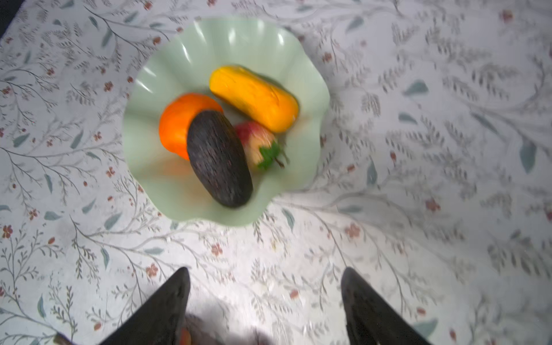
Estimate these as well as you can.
<question>left or right for the mint-green scalloped bowl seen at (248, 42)
Options: right | left</question>
<answer>left</answer>
<question>How far forward, along the gripper's axis, is the mint-green scalloped bowl from the tips of the jaws?
Options: 99 millimetres | 213 millimetres</question>
<answer>213 millimetres</answer>
<question>Should the gripper go up or down in the onboard camera view so it's aimed squarely at the mint-green scalloped bowl?
Options: up | down</question>
<answer>up</answer>
